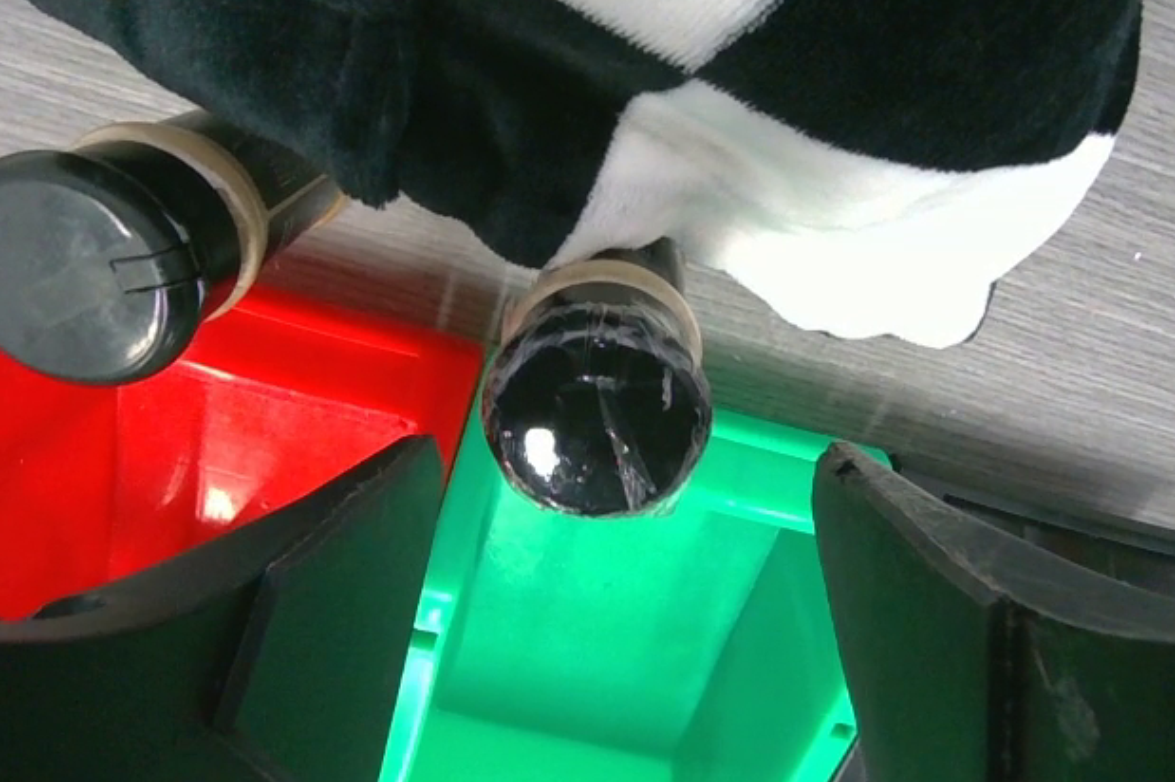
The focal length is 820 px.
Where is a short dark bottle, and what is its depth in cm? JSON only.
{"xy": [596, 410], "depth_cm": 14.3}
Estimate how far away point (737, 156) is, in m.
0.140
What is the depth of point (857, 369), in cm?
25.9
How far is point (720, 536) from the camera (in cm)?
28.3
